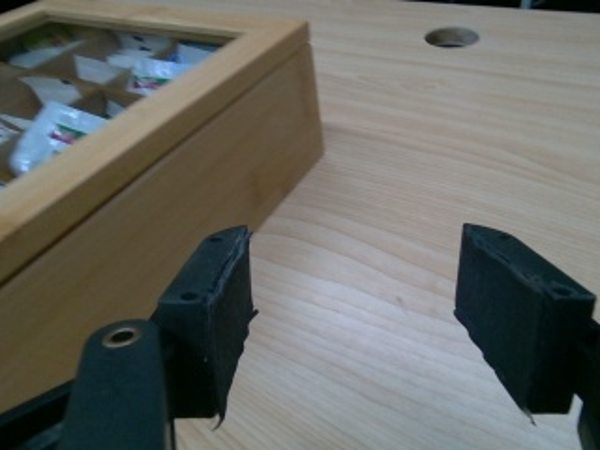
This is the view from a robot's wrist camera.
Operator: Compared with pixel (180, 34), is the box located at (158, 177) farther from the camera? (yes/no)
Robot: No.
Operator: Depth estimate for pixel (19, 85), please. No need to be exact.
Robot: 24 centimeters.
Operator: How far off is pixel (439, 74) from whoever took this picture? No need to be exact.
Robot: 33 centimeters.
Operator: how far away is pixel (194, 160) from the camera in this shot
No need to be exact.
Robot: 18 centimeters.
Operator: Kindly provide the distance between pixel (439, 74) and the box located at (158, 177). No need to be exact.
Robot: 26 centimeters.
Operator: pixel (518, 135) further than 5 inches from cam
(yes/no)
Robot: Yes.
